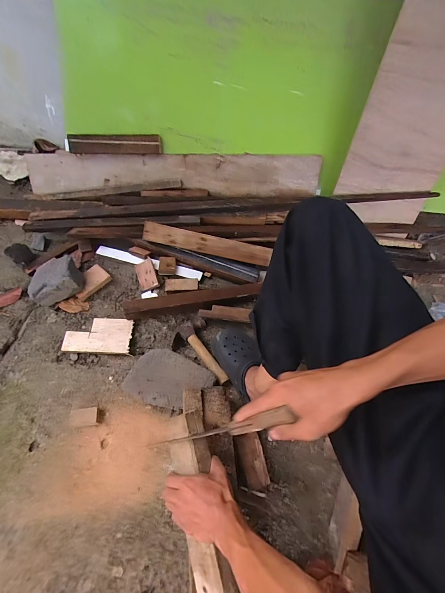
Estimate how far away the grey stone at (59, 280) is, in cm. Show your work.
Edge pixels: (29, 298), (78, 269)
Physical size ≈ 16.6 cm
Apparent size = sqrt((78 - 29)^2 + (298 - 269)^2) = 57 px
Focal length ≈ 280 px
Depth = focal length * physical size / apparent size = 280 * 16.6 / 57 = 81.5 cm
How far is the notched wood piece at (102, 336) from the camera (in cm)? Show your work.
Edge pixels: (65, 334), (132, 337)
Physical size ≈ 18.8 cm
Apparent size = sqrt((132 - 65)^2 + (337 - 334)^2) = 67 px
Depth = focal length * physical size / apparent size = 280 * 18.8 / 67 = 78.6 cm
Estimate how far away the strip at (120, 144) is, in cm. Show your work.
Edge pixels: (67, 144), (162, 144)
Physical size ≈ 31.4 cm
Apparent size = 162 - 67 = 95 px
Depth = focal length * physical size / apparent size = 280 * 31.4 / 95 = 92.5 cm
